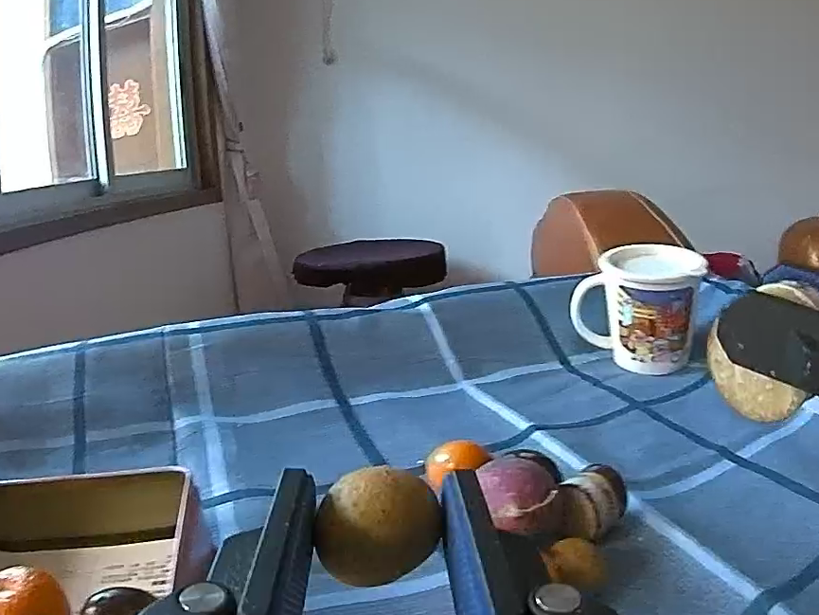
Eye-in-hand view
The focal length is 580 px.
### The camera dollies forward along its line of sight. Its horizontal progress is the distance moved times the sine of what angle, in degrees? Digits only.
75

